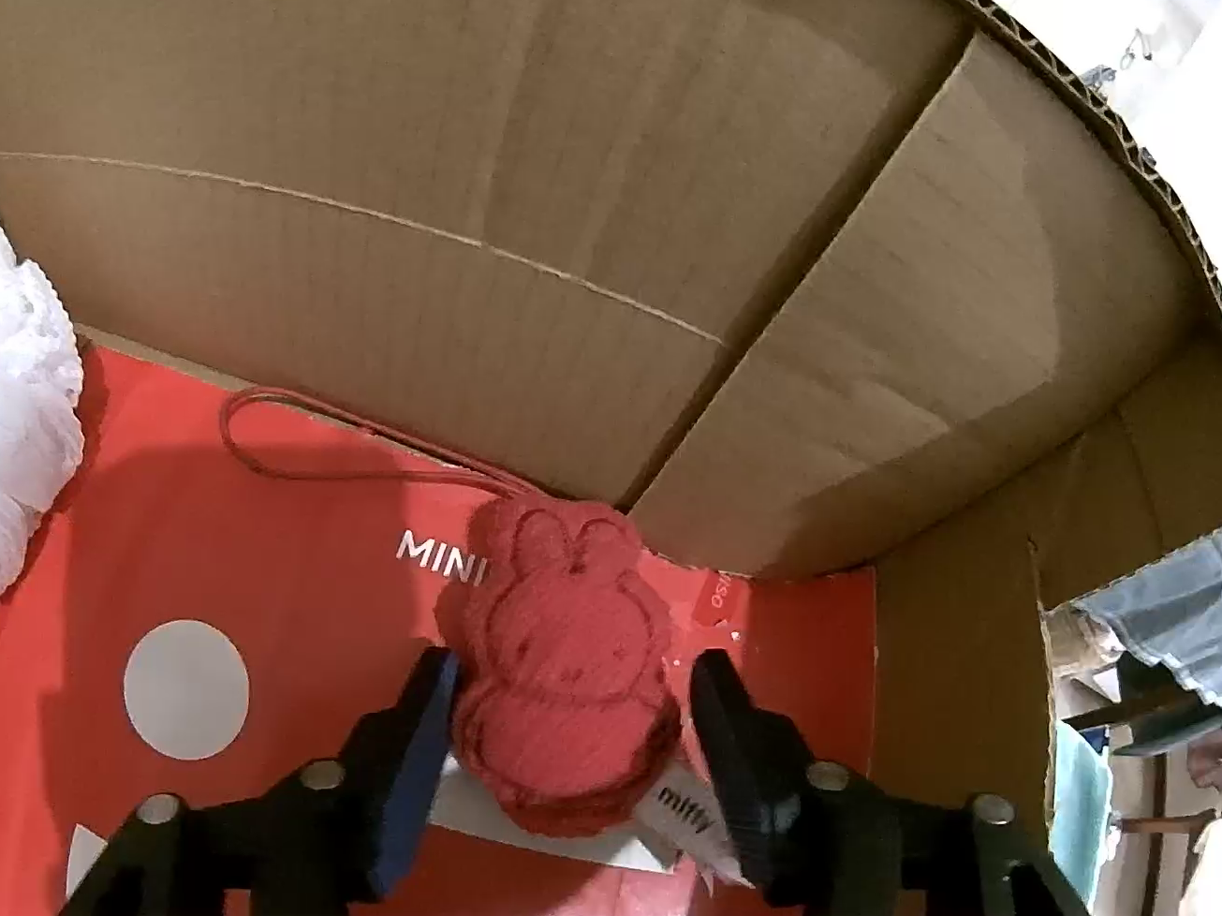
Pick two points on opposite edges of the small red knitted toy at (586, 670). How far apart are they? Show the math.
True size ≈ 3.3 cm
Endpoints: (471, 657), (663, 679)
Apparent size = sqrt((663 - 471)^2 + (679 - 657)^2) = 193 px
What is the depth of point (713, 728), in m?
0.094
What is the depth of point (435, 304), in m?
0.094
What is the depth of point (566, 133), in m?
0.063
